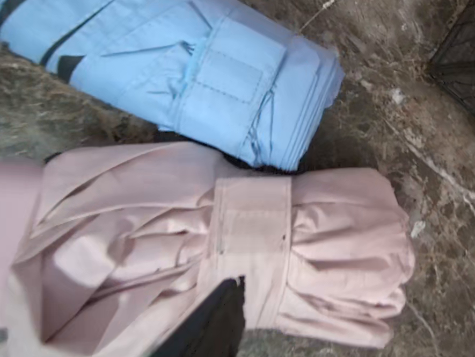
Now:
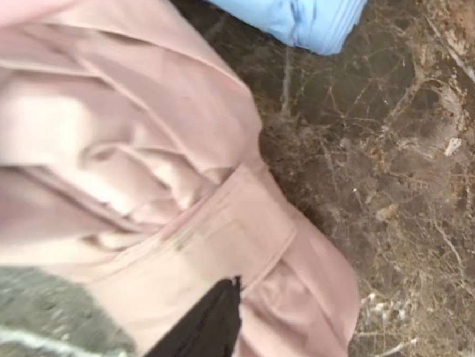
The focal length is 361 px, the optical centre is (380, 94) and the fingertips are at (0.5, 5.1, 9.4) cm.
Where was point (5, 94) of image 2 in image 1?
[48, 264]
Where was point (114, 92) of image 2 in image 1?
[100, 215]
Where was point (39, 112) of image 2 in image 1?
[70, 258]
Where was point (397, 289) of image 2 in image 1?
out of view
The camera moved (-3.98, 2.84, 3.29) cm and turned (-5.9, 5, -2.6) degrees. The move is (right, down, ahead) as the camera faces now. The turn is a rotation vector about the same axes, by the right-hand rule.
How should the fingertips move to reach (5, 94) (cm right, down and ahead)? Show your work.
Match in image 1: (48, 264)
Lens distortion: small, but non-square pixels can throw off triangulation
Depth ≈ 8.4 cm
Right of the camera = (x - centre x) * depth / focal length = (5 - 380) * 8.4 / 361 = -8.7 cm
Down from the camera = (y - centre y) * depth / focal length = (94 - 94) * 8.4 / 361 = 0.0 cm
Offset = (right, down, depth) - fingertips = (-8.7, 0.0, 8.4) - (0.5, 5.1, 9.4) = (-9.2, -5.1, -1.0) cm
Between the fingers? no
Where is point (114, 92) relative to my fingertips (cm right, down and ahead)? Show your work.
Match in image 1: (100, 215)
Lens distortion: small, but non-square pixels can throw off triangulation
Depth ≈ 9.3 cm
Right of the camera = (x - centre x) * depth / focal length = (114 - 380) * 9.3 / 361 = -6.9 cm
Down from the camera = (y - centre y) * depth / focal length = (92 - 94) * 9.3 / 361 = -0.1 cm
Offset = (right, down, depth) - fingertips = (-6.9, -0.1, 9.3) - (0.5, 5.1, 9.4) = (-7.4, -5.2, -0.1) cm
Between the fingers? no
